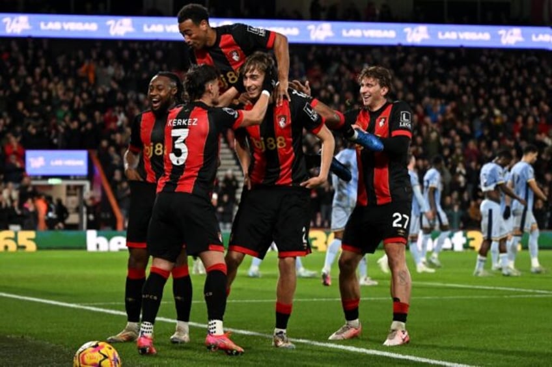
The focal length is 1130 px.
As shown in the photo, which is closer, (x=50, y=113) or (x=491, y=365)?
(x=491, y=365)

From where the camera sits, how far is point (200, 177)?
926 cm

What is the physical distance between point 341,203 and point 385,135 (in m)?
8.19

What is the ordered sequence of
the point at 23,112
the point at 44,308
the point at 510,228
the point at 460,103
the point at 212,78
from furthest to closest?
the point at 460,103
the point at 23,112
the point at 510,228
the point at 44,308
the point at 212,78

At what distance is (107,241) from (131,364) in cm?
2333

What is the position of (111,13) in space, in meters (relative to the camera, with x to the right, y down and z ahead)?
(-6.03, -6.22, 41.59)

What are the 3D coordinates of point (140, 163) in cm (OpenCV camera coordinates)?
(-124, -18, 1044)

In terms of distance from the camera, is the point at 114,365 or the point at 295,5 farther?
the point at 295,5

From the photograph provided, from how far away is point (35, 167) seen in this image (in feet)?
113

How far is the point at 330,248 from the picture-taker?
18.8m

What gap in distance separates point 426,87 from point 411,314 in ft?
102

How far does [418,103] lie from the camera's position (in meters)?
42.8

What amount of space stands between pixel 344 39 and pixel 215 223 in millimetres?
32607

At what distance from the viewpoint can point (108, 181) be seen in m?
34.9

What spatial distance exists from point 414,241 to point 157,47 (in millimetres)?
22674

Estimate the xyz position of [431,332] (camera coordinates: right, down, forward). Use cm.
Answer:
(152, 146, 1105)

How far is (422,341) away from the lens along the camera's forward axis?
10320 mm

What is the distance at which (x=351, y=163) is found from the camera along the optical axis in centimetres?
1856

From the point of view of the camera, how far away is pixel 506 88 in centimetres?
4472

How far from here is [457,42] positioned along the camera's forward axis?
42.4 m

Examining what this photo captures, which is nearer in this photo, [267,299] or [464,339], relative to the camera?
[464,339]

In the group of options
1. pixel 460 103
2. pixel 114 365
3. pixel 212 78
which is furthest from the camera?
pixel 460 103

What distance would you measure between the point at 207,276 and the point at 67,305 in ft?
17.0
